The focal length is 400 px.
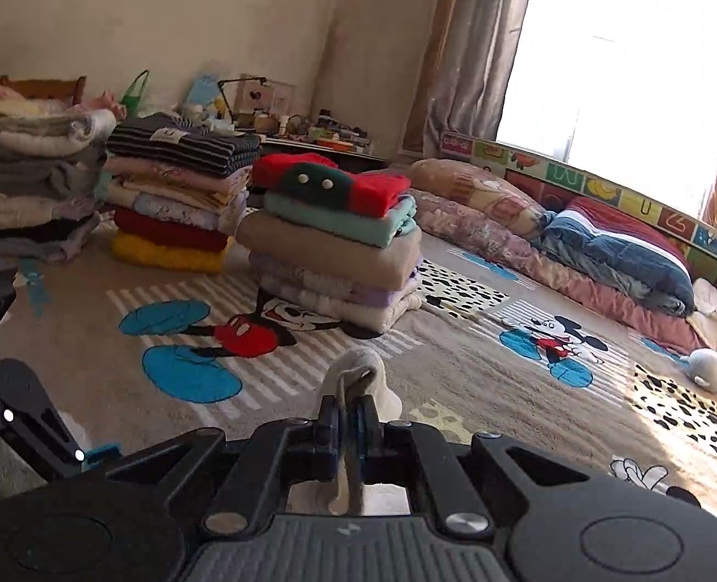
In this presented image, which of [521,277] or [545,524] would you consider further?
[521,277]

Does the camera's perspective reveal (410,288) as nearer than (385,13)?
Yes

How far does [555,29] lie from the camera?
141.9cm

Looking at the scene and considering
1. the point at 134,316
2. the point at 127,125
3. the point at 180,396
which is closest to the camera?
the point at 180,396

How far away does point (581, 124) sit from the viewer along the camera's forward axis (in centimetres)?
148.0

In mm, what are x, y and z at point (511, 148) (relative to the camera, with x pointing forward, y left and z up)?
(1593, -655, 611)

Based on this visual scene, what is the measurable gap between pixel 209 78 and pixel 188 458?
6.637 feet

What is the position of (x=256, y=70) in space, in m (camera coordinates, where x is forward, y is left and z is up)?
(1.928, 0.537, 1.196)

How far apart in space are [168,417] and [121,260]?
378mm

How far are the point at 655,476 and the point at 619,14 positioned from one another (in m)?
1.875

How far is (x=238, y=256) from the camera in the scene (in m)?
0.718

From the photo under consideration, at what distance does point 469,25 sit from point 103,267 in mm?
1799

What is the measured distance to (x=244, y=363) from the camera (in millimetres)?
406

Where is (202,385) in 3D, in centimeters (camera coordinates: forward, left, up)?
(35.4, 14.5, -8.7)

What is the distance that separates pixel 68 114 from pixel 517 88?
173.7cm

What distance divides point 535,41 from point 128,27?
1820mm

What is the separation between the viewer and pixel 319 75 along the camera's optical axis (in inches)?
89.19

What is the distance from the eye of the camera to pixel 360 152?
1995 millimetres

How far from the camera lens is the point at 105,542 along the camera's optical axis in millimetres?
43

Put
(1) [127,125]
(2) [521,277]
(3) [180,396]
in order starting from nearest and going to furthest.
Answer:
(3) [180,396] → (1) [127,125] → (2) [521,277]

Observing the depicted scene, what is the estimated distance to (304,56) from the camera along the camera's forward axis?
2.135 meters

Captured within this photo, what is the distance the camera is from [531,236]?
49.12 inches

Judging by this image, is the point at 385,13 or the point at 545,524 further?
the point at 385,13
